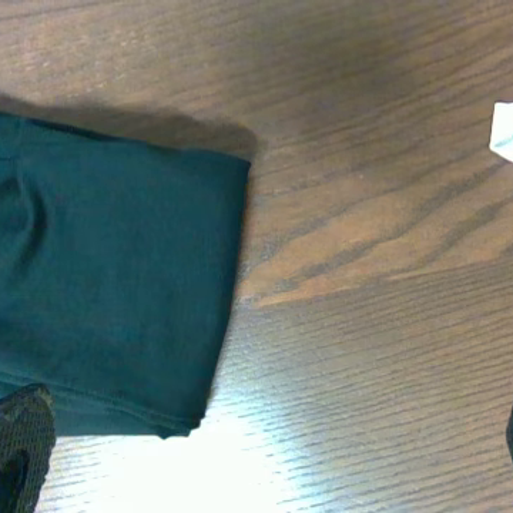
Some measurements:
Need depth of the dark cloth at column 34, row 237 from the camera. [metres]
Looking through the camera, the dark cloth is about 0.247 metres away.
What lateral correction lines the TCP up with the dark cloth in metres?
The left/right displacement of the dark cloth relative to the tool tip is 0.132 metres left.
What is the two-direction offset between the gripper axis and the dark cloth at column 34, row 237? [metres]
To center the dark cloth at column 34, row 237 on the tool axis, the gripper moves 0.132 metres left and 0.023 metres down.
